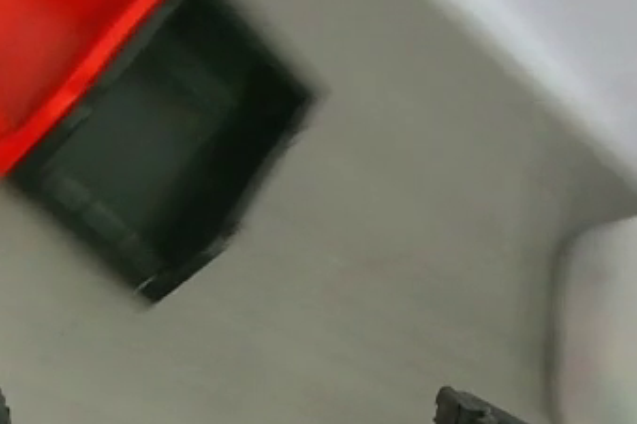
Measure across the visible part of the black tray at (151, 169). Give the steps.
Real span ≈ 17.5 cm
Opposite edges: (86, 243), (264, 45)
Apparent span = sqrt((264 - 86)^2 + (243 - 45)^2) = 266 px
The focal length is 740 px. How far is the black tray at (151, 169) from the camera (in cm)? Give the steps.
Distance = focal length * real span / apparent span = 740 * 17.5 / 266 = 48.7 cm
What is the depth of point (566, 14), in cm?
69.6
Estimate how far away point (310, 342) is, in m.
0.567
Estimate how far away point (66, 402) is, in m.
0.464
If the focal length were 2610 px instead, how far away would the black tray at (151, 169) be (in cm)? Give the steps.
Distance = focal length * real span / apparent span = 2610 * 17.5 / 266 = 171.7 cm
